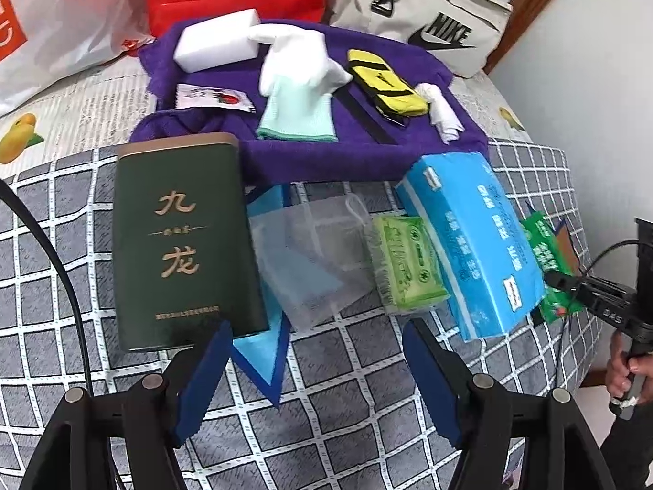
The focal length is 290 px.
Is the x-value of the yellow pouch larger than that of the white foam block at (215, 42) in the image? Return JSON.
Answer:
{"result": "yes"}
If the blue tissue pack at (490, 271) is dragged toward the yellow pouch, which side of the blue tissue pack at (490, 271) leads, left or right? Return JSON.
Answer:
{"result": "left"}
A mislabeled point sits on the green tissue pack at (406, 266) although it was supposed to mark the white foam block at (215, 42). Is the mistake an offset to the right or left? Return JSON.
Answer:
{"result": "right"}
